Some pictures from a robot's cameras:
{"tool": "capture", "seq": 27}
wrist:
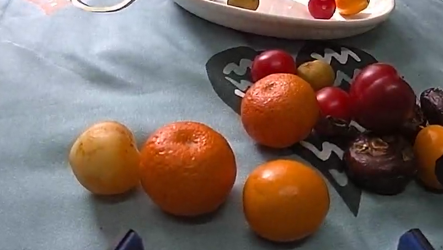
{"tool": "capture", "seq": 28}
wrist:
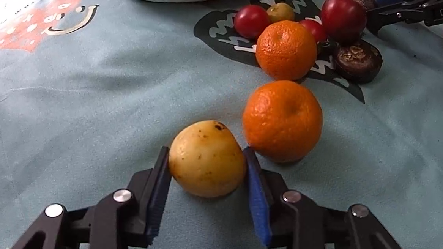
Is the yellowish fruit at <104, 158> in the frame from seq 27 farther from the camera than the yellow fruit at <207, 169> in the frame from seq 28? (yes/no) Yes
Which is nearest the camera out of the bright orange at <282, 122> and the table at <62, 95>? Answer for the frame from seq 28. The bright orange
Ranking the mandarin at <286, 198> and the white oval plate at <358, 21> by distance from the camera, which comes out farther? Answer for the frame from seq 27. The white oval plate
